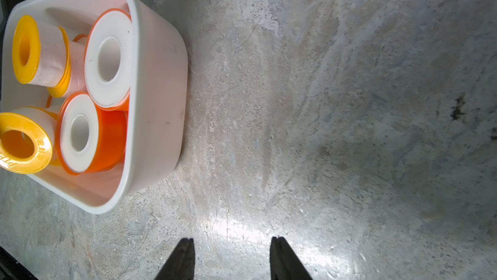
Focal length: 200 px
wrist view, fingers at the white storage box near (70, 7), up or down?
up
The gripper tips — how far from the yellow roll near (22, 130)? (in cm) Digits only.
24.0
Guess how far the white storage box near (70, 7) is from the lens. (in cm) Digits only.
18.4
